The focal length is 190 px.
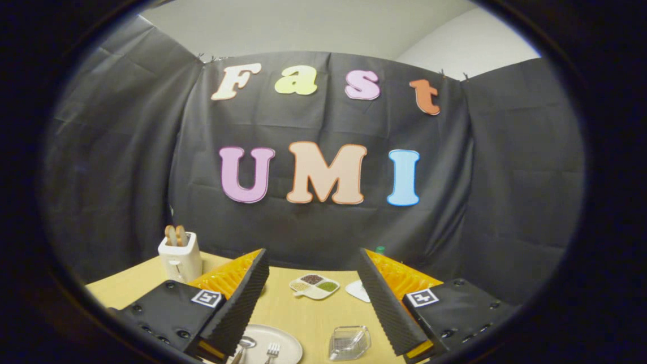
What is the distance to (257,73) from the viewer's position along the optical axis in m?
0.89

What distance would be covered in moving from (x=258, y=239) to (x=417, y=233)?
76.9cm

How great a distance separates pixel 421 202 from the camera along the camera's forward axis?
79.7 centimetres

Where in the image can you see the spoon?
[244,344]

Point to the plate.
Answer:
(286, 345)

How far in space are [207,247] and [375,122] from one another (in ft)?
3.88

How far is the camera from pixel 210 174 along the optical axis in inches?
33.50

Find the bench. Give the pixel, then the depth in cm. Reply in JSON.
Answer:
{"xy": [298, 316], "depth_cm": 40.9}

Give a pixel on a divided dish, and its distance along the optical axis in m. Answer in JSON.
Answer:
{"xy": [315, 285], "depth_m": 0.586}

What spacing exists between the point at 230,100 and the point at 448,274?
1698mm

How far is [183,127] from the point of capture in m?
0.87

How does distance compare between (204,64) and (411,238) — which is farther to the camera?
(204,64)

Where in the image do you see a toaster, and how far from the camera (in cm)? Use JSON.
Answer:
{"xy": [180, 257], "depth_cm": 42.4}

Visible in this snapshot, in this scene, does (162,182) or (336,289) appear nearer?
(336,289)

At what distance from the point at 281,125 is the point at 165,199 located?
2.961 ft

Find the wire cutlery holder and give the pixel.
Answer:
(349, 343)

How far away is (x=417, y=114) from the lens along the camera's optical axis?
2.759 feet

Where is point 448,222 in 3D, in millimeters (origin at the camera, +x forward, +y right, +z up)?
(766, 633, -234)

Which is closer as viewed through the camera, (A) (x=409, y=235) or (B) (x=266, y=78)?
(A) (x=409, y=235)

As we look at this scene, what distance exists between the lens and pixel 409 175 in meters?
0.81

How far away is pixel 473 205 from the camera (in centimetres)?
73.6

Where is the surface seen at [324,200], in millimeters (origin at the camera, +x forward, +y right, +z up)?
(830, 7, -98)

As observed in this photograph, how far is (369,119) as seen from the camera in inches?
33.51
